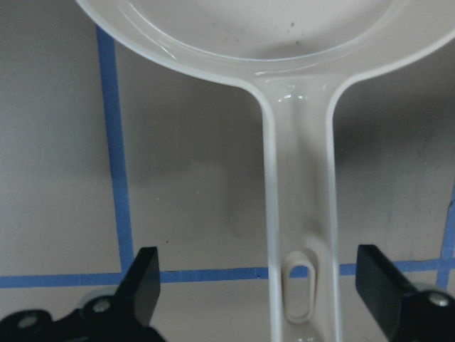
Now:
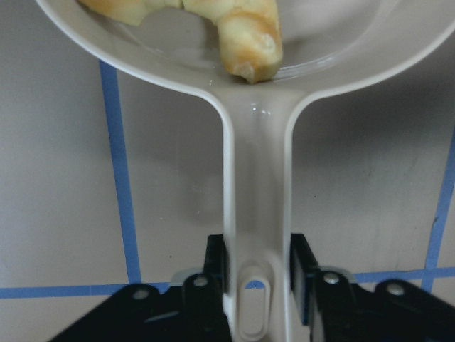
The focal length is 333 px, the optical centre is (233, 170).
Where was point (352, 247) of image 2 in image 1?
[363, 233]
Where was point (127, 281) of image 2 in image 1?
[120, 270]
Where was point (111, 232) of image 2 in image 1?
[103, 214]
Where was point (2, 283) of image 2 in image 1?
out of view
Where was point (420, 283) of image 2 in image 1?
[436, 275]
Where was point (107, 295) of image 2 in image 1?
[98, 285]
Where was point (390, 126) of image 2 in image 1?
[402, 99]
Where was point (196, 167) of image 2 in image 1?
[196, 141]
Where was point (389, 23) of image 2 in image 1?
out of view
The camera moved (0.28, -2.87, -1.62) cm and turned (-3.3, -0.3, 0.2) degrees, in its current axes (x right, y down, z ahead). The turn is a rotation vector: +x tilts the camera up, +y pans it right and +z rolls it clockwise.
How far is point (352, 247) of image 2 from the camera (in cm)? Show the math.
Same point in image 1: (363, 233)
Lens distortion: small
Corrected for the turn = (363, 233) rotated by (3.3, 0.3, -0.2) degrees = (364, 213)
Parallax in y = 213 - 247 = -34 px
Pixels from centre = 213 - 170 = 43 px
Depth = (focal length * move down - pixels from centre * move ahead) / parallax = (333 * (-2.87) - 43 * (-1.62)) / (-34) = (-955.71 - (-69.66)) / (-34) = -886.05 / (-34) = 26.1 cm
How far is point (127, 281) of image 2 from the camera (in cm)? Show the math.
Same point in image 1: (120, 270)
Lens distortion: small
Corrected for the turn = (120, 270) rotated by (3.3, 0.3, -0.2) degrees = (124, 250)
Parallax in y = 250 - 281 = -31 px
Pixels from centre = 250 - 170 = 80 px
Depth = (focal length * move down - pixels from centre * move ahead) / parallax = (333 * (-2.87) - 80 * (-1.62)) / (-31) = (-955.71 - (-129.6)) / (-31) = -826.11 / (-31) = 26.6 cm
